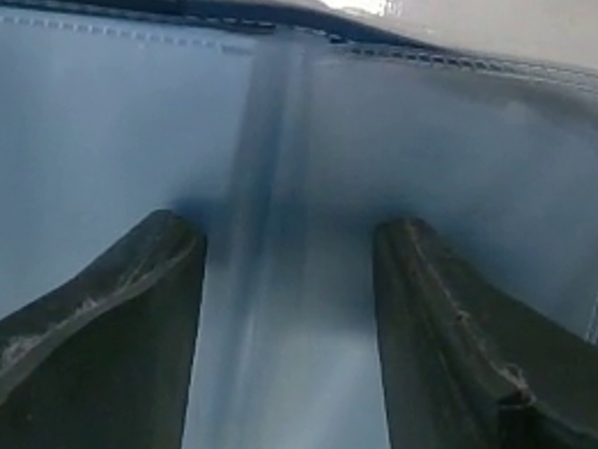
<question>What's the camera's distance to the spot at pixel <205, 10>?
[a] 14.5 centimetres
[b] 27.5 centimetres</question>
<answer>a</answer>
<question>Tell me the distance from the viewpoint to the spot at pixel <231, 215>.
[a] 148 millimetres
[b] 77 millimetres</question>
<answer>a</answer>
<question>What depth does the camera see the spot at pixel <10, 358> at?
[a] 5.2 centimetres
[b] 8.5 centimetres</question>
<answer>b</answer>
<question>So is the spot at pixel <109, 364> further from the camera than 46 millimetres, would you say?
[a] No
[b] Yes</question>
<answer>b</answer>
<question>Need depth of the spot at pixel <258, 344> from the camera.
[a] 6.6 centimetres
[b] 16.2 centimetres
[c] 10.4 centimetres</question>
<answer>b</answer>
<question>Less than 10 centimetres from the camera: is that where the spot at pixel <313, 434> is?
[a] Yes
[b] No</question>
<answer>b</answer>
